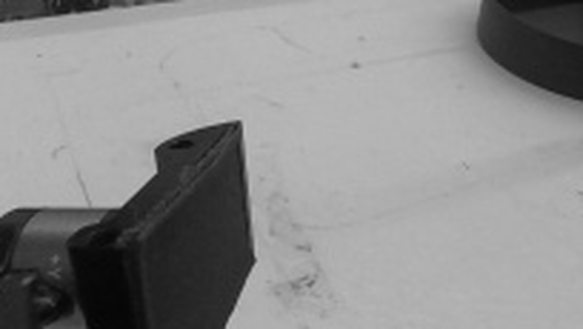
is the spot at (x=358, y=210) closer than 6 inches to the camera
nope
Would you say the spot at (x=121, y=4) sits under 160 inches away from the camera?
yep
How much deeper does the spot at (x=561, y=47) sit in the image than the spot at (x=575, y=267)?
3.4 inches farther.
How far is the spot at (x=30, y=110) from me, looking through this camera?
The depth is 11.8 inches.
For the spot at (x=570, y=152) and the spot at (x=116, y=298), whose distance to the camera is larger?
The farther one is the spot at (x=570, y=152).
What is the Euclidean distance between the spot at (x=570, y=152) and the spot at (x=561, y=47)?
About 2.5 inches apart.
